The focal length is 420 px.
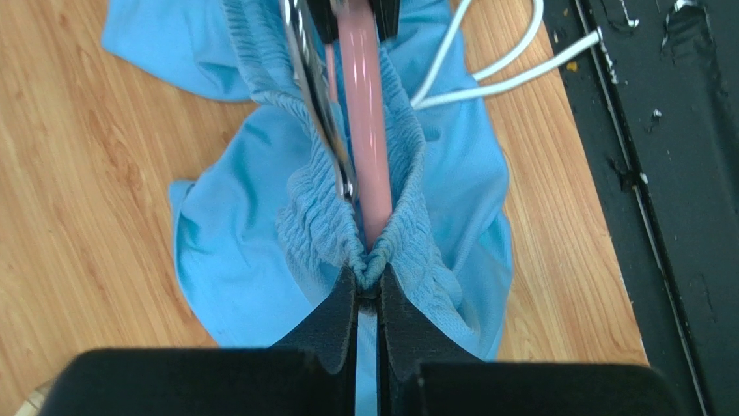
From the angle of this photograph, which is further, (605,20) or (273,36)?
(605,20)

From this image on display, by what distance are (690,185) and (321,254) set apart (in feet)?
0.911

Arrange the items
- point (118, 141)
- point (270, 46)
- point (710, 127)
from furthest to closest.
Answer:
point (118, 141) → point (710, 127) → point (270, 46)

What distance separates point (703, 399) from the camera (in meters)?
0.308

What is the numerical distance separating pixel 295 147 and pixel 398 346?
0.273 m

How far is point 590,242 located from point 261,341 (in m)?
0.280

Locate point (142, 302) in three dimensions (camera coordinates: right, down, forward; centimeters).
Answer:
(-21.4, 8.9, 39.5)

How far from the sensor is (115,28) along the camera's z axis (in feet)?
1.180

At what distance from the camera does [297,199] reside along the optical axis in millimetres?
163

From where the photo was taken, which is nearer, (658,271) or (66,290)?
(658,271)

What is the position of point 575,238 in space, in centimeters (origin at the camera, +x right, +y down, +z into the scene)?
(15.3, 2.3, 31.2)

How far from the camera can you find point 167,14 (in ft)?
1.141

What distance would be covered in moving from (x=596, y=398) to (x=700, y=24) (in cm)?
34.3

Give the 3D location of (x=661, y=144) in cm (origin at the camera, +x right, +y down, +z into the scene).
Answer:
(20.3, -4.4, 29.1)

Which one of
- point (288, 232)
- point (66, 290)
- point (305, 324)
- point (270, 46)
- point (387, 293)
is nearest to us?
point (305, 324)

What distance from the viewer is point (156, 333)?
39.6 centimetres

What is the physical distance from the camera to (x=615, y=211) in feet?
1.012

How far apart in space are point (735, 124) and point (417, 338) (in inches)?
12.44

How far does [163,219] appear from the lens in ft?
1.246

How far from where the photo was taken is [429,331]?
0.290ft

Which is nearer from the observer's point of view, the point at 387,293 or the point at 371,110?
the point at 387,293

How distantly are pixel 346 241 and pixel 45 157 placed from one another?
397 mm

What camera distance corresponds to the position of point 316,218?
0.508ft
